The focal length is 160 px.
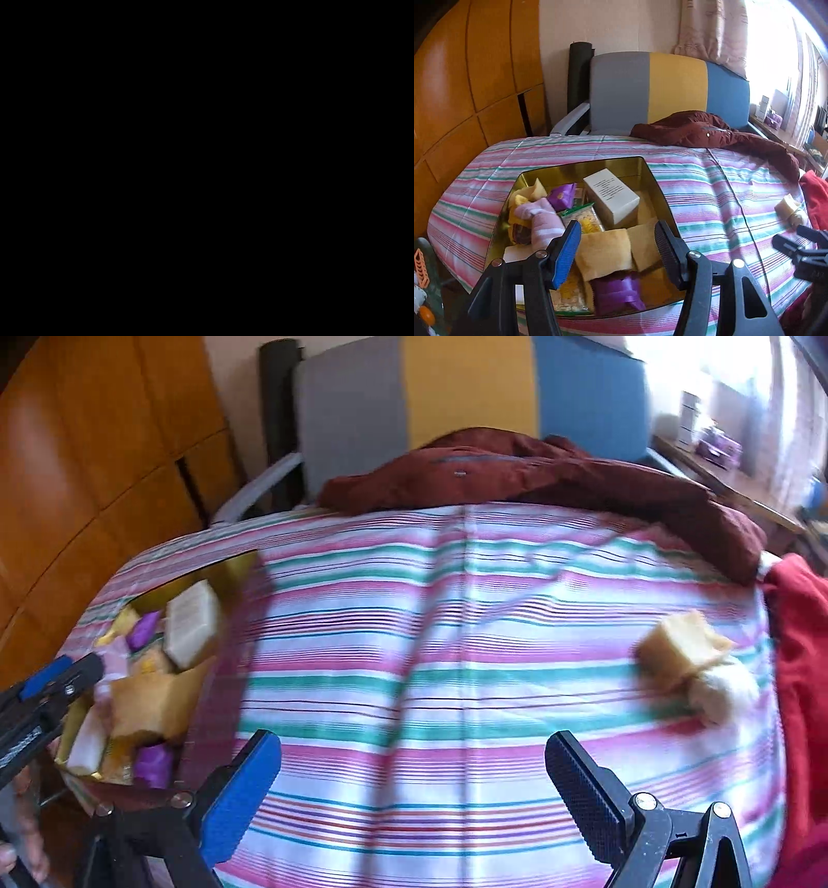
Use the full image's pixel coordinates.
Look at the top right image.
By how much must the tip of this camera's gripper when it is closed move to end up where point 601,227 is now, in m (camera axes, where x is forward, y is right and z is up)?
(0.087, -0.022, -0.032)

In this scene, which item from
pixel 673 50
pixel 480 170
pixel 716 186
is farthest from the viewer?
pixel 673 50

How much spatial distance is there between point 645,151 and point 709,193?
208 mm

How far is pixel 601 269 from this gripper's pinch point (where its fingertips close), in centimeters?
7.4

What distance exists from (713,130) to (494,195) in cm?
67.2

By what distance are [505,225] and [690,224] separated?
32.6 cm

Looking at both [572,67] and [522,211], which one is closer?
[522,211]

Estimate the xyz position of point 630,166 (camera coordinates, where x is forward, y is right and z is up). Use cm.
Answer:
(34.2, 3.0, 3.0)

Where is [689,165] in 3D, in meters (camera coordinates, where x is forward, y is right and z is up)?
(0.383, 0.188, 0.038)

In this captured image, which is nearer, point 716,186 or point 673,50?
point 716,186

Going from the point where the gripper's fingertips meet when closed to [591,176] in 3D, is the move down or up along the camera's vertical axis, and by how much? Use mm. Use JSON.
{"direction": "up", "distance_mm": 41}

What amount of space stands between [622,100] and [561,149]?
62.6 cm

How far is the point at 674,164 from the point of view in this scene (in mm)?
389

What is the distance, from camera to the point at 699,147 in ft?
1.451

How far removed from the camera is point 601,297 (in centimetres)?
15.3

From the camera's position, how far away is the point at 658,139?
444mm

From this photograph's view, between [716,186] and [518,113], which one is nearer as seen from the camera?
[716,186]

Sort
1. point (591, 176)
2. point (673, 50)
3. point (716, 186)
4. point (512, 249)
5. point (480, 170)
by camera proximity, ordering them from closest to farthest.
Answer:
point (512, 249), point (591, 176), point (716, 186), point (480, 170), point (673, 50)

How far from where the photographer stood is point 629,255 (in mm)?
182

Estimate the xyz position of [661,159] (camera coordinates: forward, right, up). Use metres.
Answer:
(0.404, 0.116, 0.054)

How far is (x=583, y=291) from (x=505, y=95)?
1092 millimetres

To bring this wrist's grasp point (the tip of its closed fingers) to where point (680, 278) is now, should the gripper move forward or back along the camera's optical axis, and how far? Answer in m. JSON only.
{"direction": "back", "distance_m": 0.068}

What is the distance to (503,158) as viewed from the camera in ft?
1.488

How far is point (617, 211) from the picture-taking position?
0.224m

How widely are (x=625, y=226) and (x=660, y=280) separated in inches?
4.20

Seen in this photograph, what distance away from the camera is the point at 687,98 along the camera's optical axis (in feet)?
2.685

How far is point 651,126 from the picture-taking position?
0.447 m
